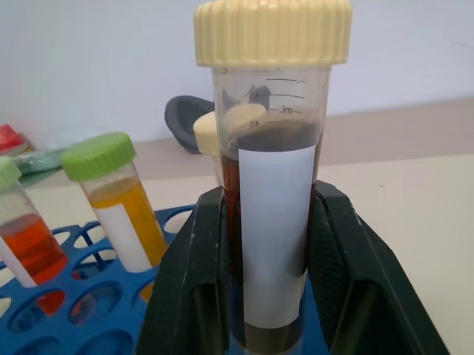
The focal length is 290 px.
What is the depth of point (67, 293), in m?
0.162
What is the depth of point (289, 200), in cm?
6.9
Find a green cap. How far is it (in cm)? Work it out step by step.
Pixel: (91, 159)
Edge pixels: (64, 169), (132, 144)
Apparent size = √((132 − 64)² + (169 − 144)²) = 72 px
Real size ≈ 3.5 cm
Distance from the camera = focal length × real size / apparent size = 290 × 3.5 / 72 = 14.1 cm
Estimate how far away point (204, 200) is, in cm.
7.8
